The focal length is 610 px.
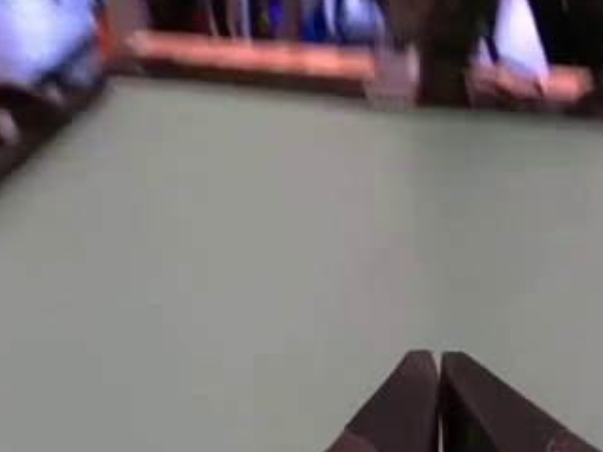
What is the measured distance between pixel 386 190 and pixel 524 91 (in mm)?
232

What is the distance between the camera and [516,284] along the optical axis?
0.430 meters

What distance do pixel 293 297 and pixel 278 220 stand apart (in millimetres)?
99

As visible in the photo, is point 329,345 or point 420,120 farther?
point 420,120

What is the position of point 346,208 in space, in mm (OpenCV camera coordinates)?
(40, -14, 519)

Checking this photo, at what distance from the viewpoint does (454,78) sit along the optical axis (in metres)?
0.650

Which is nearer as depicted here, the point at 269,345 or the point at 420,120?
the point at 269,345

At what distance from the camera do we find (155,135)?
638 millimetres

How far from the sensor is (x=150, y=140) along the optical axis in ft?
2.054

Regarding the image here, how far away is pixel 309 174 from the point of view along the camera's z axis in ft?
1.856

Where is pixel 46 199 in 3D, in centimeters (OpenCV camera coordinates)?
(-20.6, -2.0, 53.4)

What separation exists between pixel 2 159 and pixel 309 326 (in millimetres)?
329

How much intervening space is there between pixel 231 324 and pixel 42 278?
142 millimetres

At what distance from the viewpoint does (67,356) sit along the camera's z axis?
1.253 feet

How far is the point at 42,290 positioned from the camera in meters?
0.435

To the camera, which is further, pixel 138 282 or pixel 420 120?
pixel 420 120

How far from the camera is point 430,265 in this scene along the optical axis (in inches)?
17.76

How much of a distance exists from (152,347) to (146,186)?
0.659 feet

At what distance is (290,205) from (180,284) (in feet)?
0.425

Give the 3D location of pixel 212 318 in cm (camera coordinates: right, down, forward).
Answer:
(-5.7, 6.1, 40.7)

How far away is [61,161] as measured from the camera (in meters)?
0.592
